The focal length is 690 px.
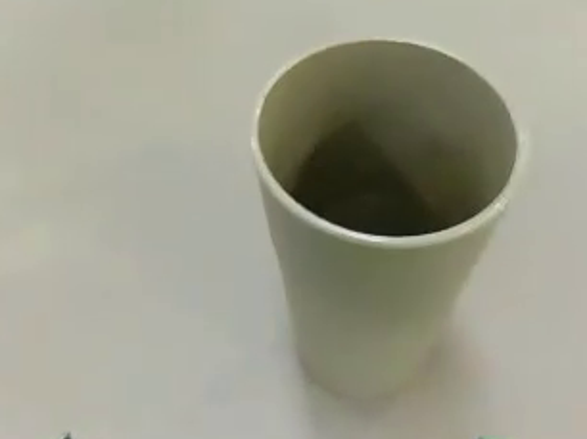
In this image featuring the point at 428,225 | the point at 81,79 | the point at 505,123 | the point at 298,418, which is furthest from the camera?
the point at 81,79

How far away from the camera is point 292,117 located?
243 millimetres

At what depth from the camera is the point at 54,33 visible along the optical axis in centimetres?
48.6

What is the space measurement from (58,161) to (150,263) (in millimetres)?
101

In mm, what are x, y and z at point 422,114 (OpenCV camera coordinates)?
(48, -39, 253)

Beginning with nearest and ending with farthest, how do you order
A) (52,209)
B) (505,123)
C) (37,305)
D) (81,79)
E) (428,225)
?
1. (505,123)
2. (428,225)
3. (37,305)
4. (52,209)
5. (81,79)

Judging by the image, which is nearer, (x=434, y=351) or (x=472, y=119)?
(x=472, y=119)

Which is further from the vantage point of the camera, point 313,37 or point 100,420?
point 313,37

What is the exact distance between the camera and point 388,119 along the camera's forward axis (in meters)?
0.26

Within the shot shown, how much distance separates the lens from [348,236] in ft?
0.62

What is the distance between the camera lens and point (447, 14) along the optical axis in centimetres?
48.0

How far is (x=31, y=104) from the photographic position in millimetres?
445

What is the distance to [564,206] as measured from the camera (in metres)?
0.38

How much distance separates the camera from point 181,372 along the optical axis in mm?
335

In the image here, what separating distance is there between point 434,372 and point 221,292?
0.381 ft

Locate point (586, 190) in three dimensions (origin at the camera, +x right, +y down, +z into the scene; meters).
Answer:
(0.173, -0.018, 0.389)

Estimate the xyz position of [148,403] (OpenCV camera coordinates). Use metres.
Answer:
(-0.070, 0.089, 0.326)

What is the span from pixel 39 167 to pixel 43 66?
0.10 meters

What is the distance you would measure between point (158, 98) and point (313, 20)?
125 millimetres

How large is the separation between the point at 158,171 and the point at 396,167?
175 mm

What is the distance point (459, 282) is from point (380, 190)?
0.07 metres

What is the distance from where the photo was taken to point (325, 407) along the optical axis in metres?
0.32

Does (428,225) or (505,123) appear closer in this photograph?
(505,123)
